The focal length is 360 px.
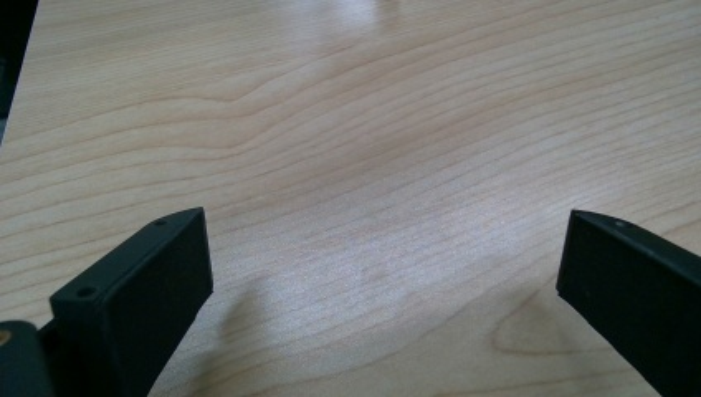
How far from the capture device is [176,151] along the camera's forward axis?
136 mm

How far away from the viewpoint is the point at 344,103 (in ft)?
0.47

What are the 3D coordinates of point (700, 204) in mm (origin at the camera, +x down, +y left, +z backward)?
(2, -111, -113)

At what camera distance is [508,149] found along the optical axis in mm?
128

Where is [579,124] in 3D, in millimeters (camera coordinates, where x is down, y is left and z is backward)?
(-27, -85, -132)

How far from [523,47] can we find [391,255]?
114mm

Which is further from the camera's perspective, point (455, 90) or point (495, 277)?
point (455, 90)

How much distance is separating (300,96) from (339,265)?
75 millimetres

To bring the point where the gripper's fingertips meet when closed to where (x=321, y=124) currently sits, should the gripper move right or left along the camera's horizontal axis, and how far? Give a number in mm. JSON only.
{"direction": "left", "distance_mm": 21}

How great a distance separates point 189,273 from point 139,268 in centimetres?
1.7

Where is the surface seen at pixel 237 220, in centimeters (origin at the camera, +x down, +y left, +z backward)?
(0.7, 3.8, -11.9)

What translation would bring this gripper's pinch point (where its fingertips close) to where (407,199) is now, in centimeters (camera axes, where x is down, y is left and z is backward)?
(-0.7, -0.9, -0.6)

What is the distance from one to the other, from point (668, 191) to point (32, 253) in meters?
0.21

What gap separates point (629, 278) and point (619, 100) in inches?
4.00

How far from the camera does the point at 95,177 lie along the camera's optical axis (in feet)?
0.43

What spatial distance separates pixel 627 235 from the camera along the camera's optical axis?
0.225 ft

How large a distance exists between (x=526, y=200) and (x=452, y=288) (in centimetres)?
4.0

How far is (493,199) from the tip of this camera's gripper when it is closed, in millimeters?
38

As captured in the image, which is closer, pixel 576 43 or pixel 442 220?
pixel 442 220

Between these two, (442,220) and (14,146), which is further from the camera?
(14,146)

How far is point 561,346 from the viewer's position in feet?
0.31

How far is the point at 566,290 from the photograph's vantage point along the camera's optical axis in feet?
0.32

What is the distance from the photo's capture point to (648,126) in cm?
13.0

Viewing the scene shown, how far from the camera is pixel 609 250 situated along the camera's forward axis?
2.79 inches

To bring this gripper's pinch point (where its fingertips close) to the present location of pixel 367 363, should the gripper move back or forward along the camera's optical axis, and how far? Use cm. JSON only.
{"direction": "back", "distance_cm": 1.8}
